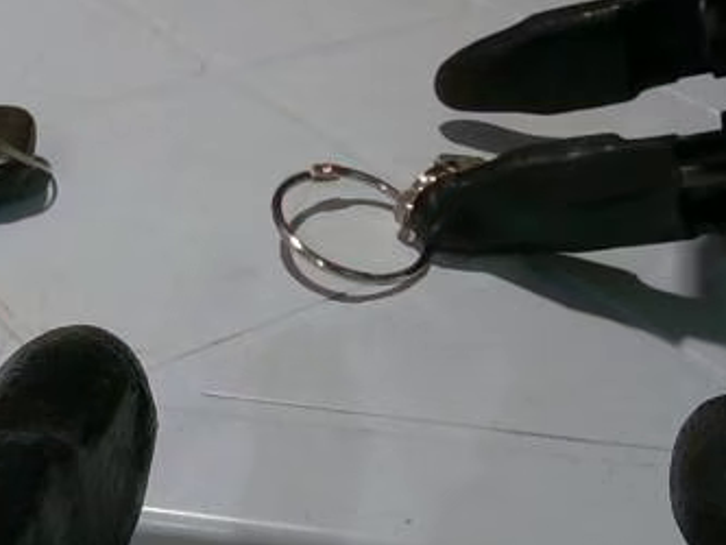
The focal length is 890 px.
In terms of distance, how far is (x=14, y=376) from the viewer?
0.089 meters

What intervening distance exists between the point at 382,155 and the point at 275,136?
32mm

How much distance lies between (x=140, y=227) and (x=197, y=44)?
101 millimetres

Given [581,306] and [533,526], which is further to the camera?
[581,306]

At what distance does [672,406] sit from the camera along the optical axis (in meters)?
0.190

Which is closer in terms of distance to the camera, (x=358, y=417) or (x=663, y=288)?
(x=358, y=417)

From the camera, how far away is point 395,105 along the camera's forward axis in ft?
0.924

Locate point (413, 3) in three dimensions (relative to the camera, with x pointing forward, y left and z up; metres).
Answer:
(0.346, -0.019, 0.101)

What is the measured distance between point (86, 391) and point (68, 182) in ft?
0.540

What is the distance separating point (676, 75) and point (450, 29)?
10.3 cm

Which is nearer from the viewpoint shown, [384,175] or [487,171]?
[487,171]

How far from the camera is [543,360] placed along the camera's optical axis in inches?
7.80

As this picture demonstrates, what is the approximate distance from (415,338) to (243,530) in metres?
0.063

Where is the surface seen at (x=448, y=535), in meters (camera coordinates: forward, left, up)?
(0.161, -0.016, -0.049)

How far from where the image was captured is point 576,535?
0.163m

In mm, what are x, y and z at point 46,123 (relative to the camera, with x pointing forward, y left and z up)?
(261, 91, 43)

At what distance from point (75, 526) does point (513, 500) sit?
0.110 m

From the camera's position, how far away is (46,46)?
11.66 inches

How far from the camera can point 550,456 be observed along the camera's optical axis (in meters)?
0.177

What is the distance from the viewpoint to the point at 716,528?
93 mm

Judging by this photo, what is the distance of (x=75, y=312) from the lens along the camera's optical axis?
200 millimetres

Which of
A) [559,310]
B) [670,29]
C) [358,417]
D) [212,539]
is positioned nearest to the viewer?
[212,539]

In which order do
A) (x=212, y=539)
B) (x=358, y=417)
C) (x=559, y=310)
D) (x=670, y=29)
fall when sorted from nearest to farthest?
(x=212, y=539) < (x=358, y=417) < (x=559, y=310) < (x=670, y=29)
